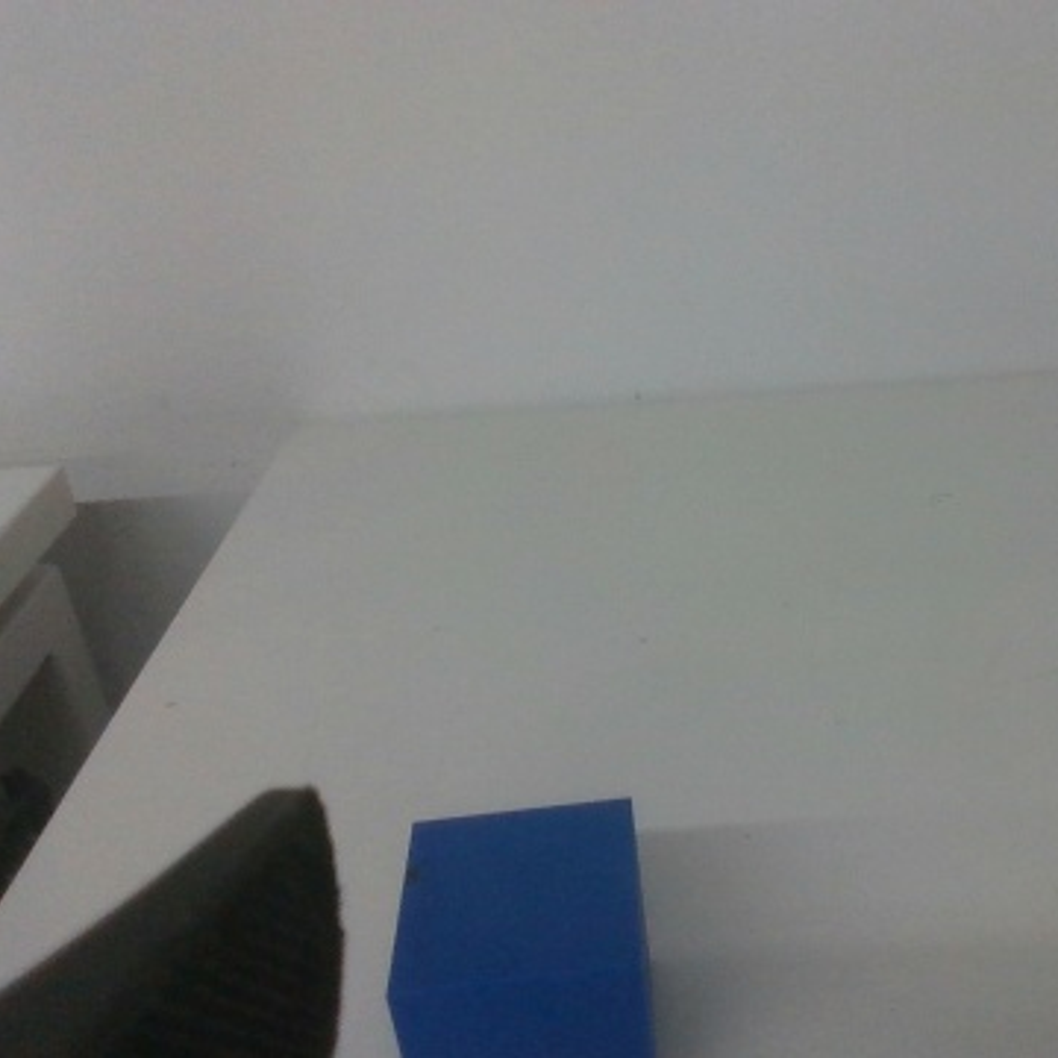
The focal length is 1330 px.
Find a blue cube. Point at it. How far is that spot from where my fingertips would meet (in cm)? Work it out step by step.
Where the fingertips would meet: pixel (745, 877), depth ≈ 11.9 cm
Blue cube: pixel (521, 927), depth ≈ 28.0 cm
Forward = object depth − fingertip depth = 28.0 − 11.9 = 16.1 cm
Right of the fingertips ≈ -4.2 cm
Down from the fingertips ≈ 5.2 cm
Total distance = √(forward² + right² + down²) = √(16.1² + (-4.2)² + 5.2²) = 17.4 cm
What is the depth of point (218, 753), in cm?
43.1
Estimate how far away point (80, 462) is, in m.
0.678
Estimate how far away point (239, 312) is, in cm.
64.0
